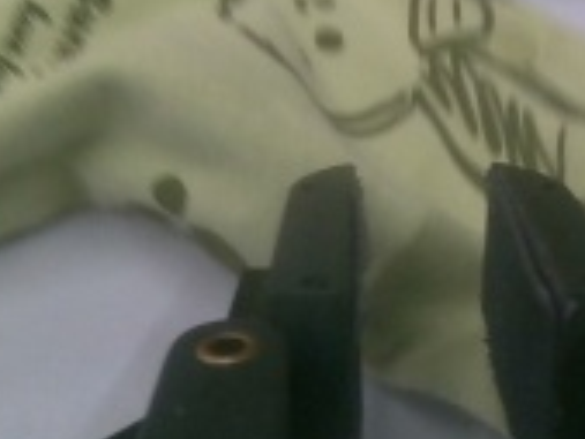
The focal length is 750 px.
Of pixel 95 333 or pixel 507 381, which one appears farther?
pixel 95 333

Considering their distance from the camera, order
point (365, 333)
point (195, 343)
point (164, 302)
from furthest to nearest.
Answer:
point (164, 302) → point (365, 333) → point (195, 343)

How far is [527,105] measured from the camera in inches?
4.38

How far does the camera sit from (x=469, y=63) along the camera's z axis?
0.118m

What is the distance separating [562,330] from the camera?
7.0 cm

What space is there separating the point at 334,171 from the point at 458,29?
0.043 m

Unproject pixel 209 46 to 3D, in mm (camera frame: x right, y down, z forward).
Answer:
(-13, -27, 117)

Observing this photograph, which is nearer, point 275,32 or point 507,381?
point 507,381

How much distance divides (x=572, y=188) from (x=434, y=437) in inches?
1.50

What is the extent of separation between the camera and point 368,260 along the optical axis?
0.094 metres

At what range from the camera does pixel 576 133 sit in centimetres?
10.7

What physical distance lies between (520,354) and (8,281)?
0.275 ft

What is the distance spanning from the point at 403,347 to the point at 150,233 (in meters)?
0.044

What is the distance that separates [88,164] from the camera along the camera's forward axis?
0.111 m

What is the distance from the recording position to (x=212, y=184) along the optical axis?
0.340ft

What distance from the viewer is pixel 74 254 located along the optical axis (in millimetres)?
126

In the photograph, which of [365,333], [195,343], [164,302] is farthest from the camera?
[164,302]

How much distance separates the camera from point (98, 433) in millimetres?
109

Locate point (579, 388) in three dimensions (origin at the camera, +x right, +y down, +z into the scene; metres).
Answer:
(0.028, 0.016, 0.071)

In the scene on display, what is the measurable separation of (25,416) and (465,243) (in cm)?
6.7

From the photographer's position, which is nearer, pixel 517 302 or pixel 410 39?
pixel 517 302

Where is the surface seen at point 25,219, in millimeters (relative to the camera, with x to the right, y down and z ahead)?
(-41, 0, 119)
